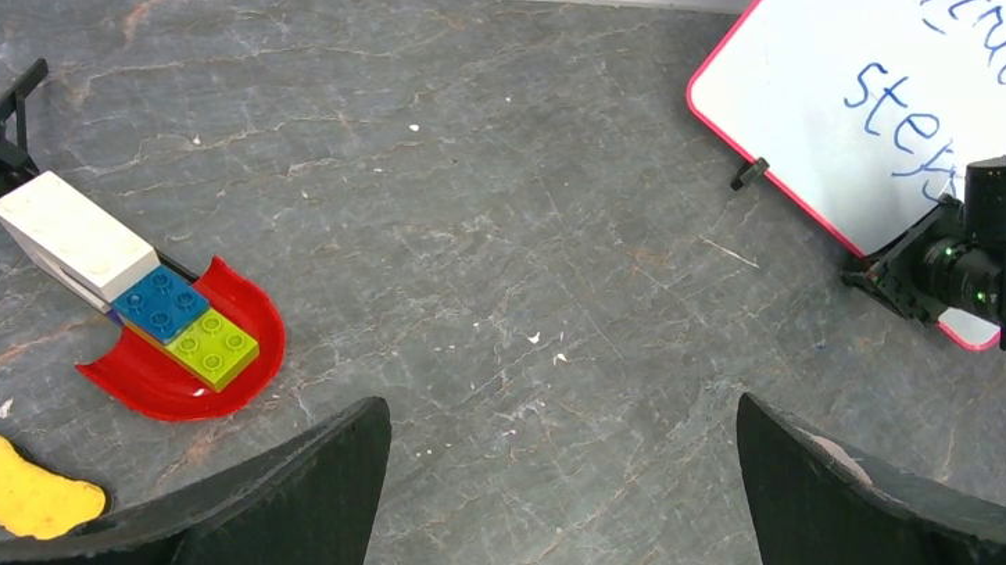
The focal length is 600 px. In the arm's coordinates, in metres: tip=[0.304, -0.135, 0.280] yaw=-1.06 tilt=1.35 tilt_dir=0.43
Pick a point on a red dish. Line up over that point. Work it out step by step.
Red dish: pixel (132, 372)
Spot straight below the gripper: (410, 539)
Offset right in the image ≈ -0.165 m
Offset up in the image ≈ 0.078 m
Image right, in the arm's axes = (cos(yaw), sin(yaw)) = (cos(-1.06), sin(-1.06)) = (0.489, -0.872)
Image up, in the arm's axes = (-sin(yaw), cos(yaw)) = (0.872, 0.489)
Move = offset right × image right + offset up × image up = -0.165 × (0.489, -0.872) + 0.078 × (0.872, 0.489) = (-0.013, 0.182) m
New position = tip + move = (0.304, -0.135) + (-0.013, 0.182) = (0.291, 0.047) m
Length of the move = √((-0.013)² + 0.182²) = 0.182 m
Already lined up (within 0.02 m)? 0.182 ≥ 0.02, so no
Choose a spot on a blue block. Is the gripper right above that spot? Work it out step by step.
Blue block: pixel (160, 304)
Spot straight below the gripper: (410, 539)
Offset right in the image ≈ -0.152 m
Offset up in the image ≈ 0.106 m
Image right, in the arm's axes = (cos(yaw), sin(yaw)) = (cos(-1.06), sin(-1.06)) = (0.489, -0.872)
Image up, in the arm's axes = (-sin(yaw), cos(yaw)) = (0.872, 0.489)
Move = offset right × image right + offset up × image up = -0.152 × (0.489, -0.872) + 0.106 × (0.872, 0.489) = (0.018, 0.184) m
New position = tip + move = (0.304, -0.135) + (0.018, 0.184) = (0.322, 0.049) m
Length of the move = √(0.018² + 0.184²) = 0.185 m
Lined up (within 0.02 m)? 0.185 ≥ 0.02, so no
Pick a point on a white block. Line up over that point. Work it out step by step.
White block: pixel (75, 240)
Spot straight below the gripper: (410, 539)
Offset right in the image ≈ -0.189 m
Offset up in the image ≈ 0.123 m
Image right, in the arm's axes = (cos(yaw), sin(yaw)) = (cos(-1.06), sin(-1.06)) = (0.489, -0.872)
Image up, in the arm's axes = (-sin(yaw), cos(yaw)) = (0.872, 0.489)
Move = offset right × image right + offset up × image up = -0.189 × (0.489, -0.872) + 0.123 × (0.872, 0.489) = (0.015, 0.225) m
New position = tip + move = (0.304, -0.135) + (0.015, 0.225) = (0.319, 0.090) m
Length of the move = √(0.015² + 0.225²) = 0.225 m
Already lined up (within 0.02 m)? 0.225 ≥ 0.02, so no
